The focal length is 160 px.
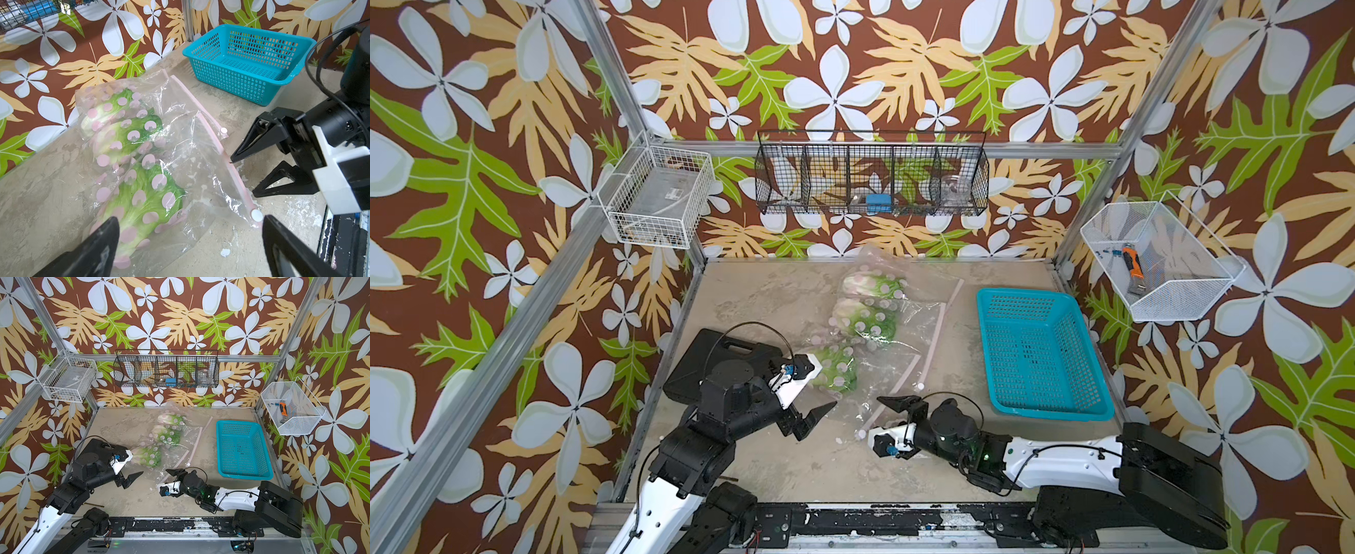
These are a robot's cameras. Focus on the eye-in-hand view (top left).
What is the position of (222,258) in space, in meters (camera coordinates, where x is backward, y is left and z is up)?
(-0.273, -0.068, -0.198)

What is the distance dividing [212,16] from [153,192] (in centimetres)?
81.7

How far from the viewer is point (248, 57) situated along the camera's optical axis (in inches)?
24.00

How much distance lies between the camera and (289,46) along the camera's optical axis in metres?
0.498

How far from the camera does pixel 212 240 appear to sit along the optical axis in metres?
0.291

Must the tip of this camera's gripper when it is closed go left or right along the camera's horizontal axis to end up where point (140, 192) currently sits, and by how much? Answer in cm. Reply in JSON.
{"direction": "left", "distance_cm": 7.6}

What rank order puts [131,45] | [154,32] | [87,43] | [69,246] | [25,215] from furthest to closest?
[154,32], [131,45], [87,43], [25,215], [69,246]

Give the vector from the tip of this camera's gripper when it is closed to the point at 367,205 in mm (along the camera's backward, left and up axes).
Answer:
(-25, -145, -2)

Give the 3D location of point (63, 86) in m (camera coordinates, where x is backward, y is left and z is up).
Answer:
(-0.521, 0.392, 0.158)

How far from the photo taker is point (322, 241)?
0.263 meters

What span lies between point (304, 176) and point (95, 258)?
253mm

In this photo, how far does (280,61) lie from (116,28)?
0.605m

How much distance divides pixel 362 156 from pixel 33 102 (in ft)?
2.331

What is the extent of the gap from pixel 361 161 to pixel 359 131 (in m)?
0.082

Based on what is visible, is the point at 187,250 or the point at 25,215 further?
the point at 25,215

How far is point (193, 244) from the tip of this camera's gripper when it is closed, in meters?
0.240

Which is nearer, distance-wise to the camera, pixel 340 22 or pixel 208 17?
pixel 340 22

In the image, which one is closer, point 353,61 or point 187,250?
point 353,61

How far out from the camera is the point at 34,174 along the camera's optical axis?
44.9cm

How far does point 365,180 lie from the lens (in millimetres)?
117

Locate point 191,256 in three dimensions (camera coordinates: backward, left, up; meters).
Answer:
(-0.283, -0.013, -0.199)

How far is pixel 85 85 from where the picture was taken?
569 mm

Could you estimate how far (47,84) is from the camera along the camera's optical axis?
0.491 metres

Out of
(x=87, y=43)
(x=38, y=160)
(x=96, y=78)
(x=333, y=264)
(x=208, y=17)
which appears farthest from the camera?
(x=208, y=17)

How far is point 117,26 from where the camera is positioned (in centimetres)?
57.4

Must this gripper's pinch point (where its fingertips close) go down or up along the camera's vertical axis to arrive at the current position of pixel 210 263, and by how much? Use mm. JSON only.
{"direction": "down", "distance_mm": 156}

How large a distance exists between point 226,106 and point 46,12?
0.472 meters
